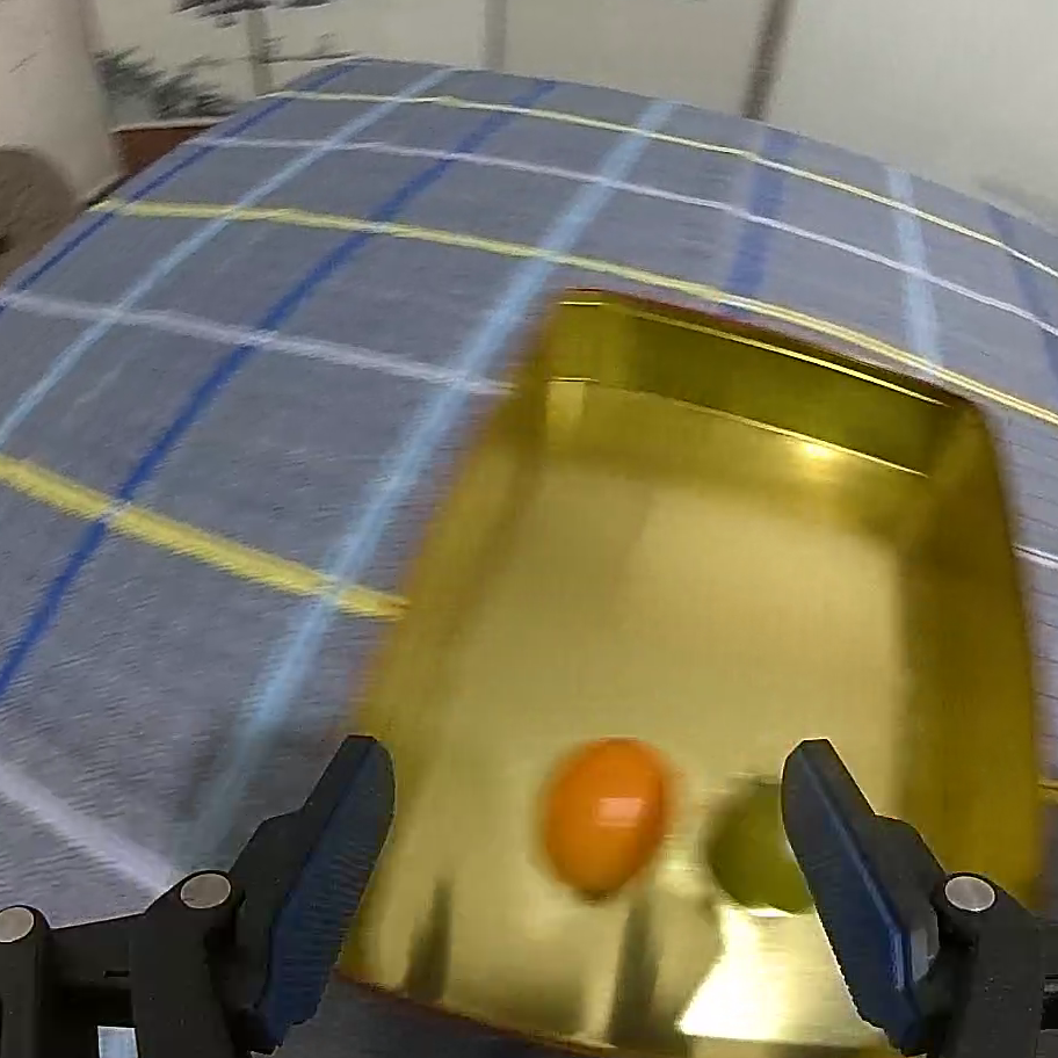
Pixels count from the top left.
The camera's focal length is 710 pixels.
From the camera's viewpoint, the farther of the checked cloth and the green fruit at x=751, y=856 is the checked cloth.
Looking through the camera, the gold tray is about 26 cm away.
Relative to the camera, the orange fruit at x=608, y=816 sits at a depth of 16 cm.
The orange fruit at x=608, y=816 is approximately 3 cm in width.
